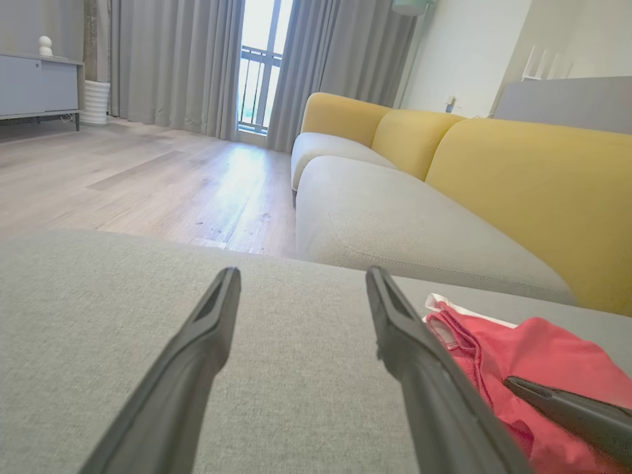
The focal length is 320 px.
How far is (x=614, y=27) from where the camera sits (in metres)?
1.423

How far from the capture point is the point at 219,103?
342.9cm

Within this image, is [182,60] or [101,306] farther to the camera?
[182,60]

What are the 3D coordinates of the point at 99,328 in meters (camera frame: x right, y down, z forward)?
(-0.165, 0.070, 0.231)

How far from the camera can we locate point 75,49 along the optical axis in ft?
8.320

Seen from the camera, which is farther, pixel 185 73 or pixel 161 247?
pixel 185 73

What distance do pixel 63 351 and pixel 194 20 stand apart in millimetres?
3807

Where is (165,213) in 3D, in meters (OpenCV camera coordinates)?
(-0.653, -0.102, 1.370)

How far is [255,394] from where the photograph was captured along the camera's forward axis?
208 mm

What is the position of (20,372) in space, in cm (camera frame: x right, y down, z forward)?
(-18.7, 8.6, 18.4)

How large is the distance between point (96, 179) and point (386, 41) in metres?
3.031

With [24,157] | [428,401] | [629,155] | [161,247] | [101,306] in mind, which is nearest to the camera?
[428,401]

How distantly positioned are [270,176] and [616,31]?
1.987 metres

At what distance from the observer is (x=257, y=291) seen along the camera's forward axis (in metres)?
0.324

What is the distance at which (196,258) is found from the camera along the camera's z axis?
0.373m

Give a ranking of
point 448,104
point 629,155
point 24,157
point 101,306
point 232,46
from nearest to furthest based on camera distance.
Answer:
1. point 101,306
2. point 629,155
3. point 24,157
4. point 448,104
5. point 232,46

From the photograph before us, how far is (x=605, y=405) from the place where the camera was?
0.199 meters

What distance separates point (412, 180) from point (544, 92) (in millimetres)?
681

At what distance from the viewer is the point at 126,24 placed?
306.1cm

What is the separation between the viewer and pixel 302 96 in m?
3.455

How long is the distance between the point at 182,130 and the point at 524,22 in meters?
3.095

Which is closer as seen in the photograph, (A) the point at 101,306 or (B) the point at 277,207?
(A) the point at 101,306

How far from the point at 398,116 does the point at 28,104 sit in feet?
7.827
